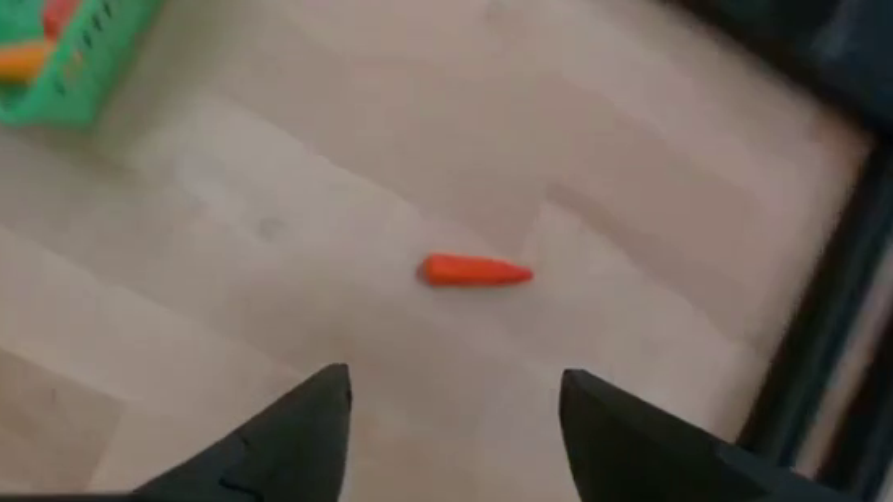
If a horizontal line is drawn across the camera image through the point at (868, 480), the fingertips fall above it.
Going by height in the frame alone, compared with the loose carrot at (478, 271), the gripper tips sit lower.
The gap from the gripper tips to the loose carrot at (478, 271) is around 14.8 cm.
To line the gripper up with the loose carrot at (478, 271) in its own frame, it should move 2.2 cm to the right and 2.1 cm down.
